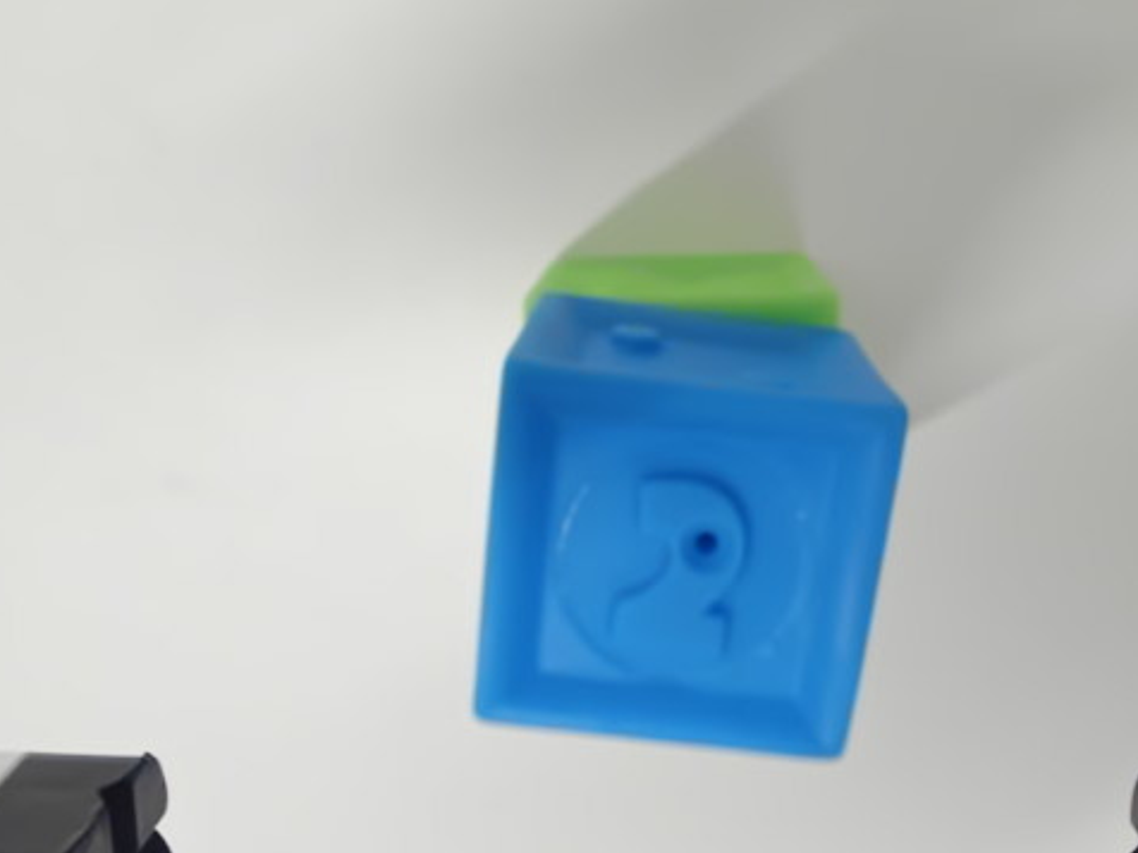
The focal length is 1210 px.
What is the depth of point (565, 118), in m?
0.25
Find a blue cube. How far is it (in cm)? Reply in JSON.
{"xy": [699, 464], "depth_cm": 16.2}
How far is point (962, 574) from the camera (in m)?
0.28
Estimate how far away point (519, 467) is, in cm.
15.9
